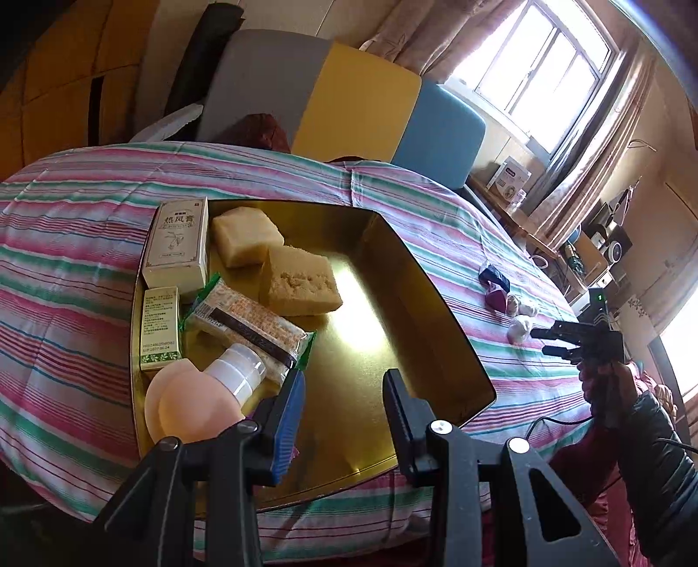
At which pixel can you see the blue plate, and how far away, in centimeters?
Not visible.
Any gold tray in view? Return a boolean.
True
